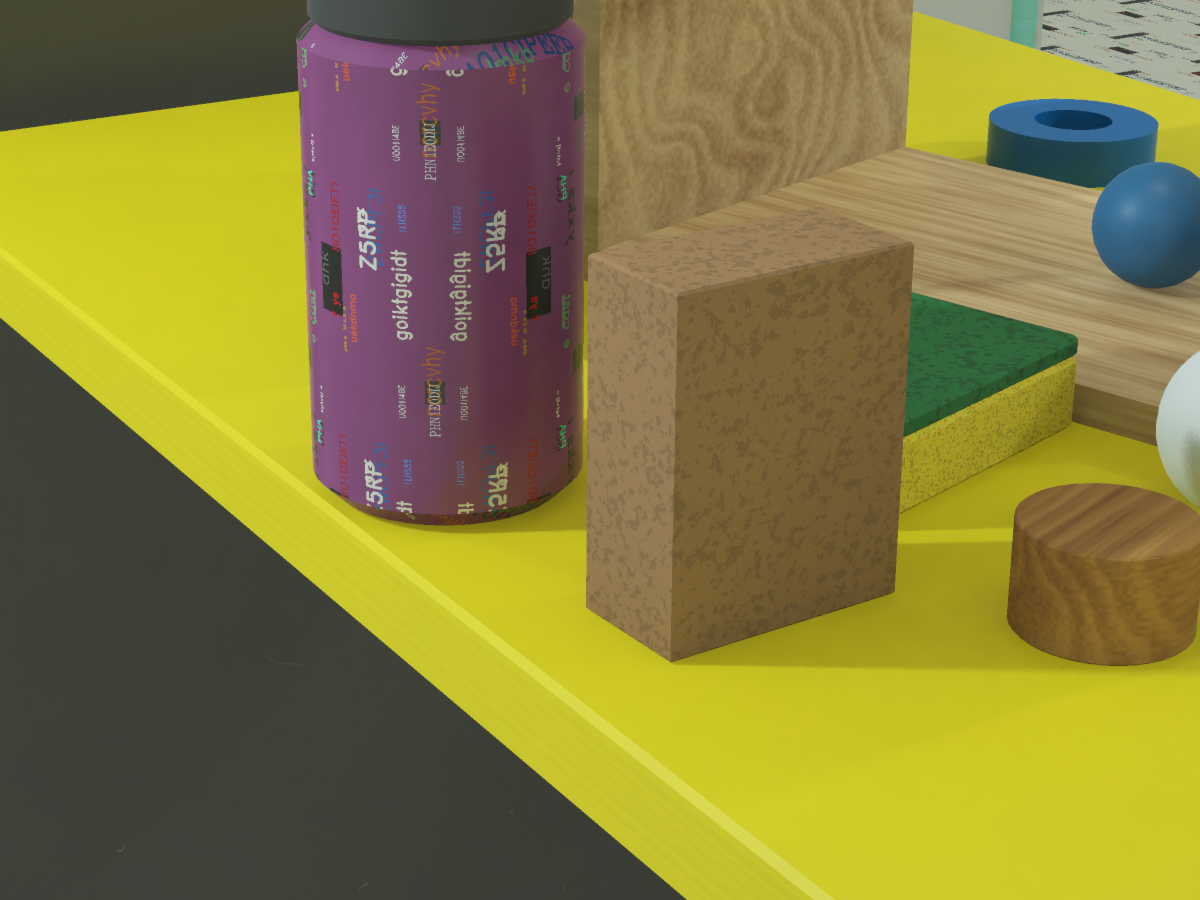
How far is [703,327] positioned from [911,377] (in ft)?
0.49

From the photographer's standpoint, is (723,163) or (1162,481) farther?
(723,163)

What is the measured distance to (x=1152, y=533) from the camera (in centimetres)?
64.6

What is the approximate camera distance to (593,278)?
24.99 inches

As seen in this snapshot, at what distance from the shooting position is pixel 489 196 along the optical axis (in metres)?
0.68

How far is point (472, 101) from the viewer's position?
0.67m

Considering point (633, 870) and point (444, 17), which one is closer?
point (444, 17)

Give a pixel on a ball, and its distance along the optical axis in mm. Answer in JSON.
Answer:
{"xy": [1150, 225], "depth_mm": 853}

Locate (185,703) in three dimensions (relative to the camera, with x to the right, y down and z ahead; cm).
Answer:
(-20.9, 12.8, 129.2)

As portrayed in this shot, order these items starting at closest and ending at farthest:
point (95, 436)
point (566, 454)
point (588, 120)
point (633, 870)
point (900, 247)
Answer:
point (900, 247), point (566, 454), point (588, 120), point (95, 436), point (633, 870)

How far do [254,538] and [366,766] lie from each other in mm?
157

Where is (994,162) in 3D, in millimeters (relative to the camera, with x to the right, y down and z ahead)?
(162, -118, 1057)

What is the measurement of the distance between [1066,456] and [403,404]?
20.7 cm

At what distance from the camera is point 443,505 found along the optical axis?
0.71 meters

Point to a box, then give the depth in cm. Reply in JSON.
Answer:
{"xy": [744, 427], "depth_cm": 63.1}

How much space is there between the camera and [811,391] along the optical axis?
641 mm

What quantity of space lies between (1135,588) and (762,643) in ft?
0.31

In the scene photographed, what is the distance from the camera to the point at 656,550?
637 mm

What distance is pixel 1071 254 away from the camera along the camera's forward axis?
35.95 inches
